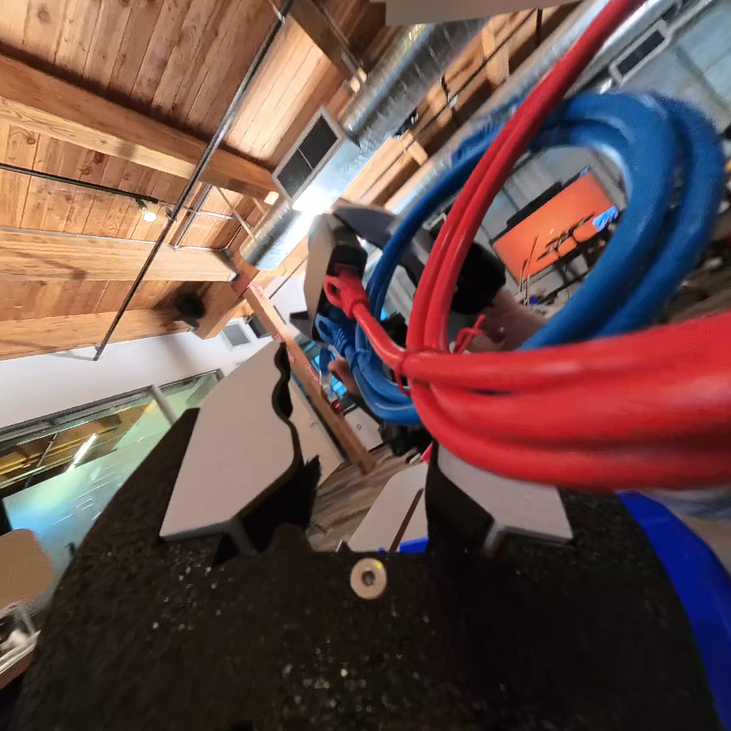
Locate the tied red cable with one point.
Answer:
(554, 395)

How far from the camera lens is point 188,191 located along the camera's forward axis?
2.26m

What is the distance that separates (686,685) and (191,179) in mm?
2865

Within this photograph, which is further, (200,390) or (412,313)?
(200,390)

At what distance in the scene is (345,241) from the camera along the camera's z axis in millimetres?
152

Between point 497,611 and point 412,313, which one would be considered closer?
point 497,611

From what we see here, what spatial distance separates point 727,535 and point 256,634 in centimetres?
40.9

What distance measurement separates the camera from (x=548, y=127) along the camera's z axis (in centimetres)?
8.5

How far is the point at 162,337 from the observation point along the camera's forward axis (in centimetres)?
420.1

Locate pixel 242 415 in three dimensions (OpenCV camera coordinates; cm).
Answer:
(-3.4, 1.4, 8.6)

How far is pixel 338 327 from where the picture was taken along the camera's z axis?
178 millimetres

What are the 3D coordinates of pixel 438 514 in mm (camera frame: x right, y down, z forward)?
(18, 37, 76)

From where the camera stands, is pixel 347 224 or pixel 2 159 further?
pixel 2 159

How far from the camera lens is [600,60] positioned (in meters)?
4.08

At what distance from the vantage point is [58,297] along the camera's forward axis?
3126 millimetres

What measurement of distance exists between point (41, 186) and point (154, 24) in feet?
4.44

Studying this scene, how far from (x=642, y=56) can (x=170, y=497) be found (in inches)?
267.49

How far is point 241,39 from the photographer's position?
2.13m
